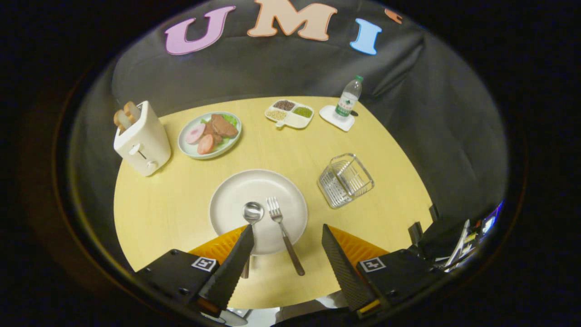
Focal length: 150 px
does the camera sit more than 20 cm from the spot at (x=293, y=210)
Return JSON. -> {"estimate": true}
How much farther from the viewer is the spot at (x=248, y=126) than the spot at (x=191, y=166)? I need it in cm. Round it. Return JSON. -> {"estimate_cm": 12}
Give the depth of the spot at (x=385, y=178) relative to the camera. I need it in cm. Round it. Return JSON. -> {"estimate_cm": 42}
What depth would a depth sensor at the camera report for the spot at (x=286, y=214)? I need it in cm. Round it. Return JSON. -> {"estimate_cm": 30}
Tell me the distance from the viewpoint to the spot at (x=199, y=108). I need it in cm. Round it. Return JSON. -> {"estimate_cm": 47}
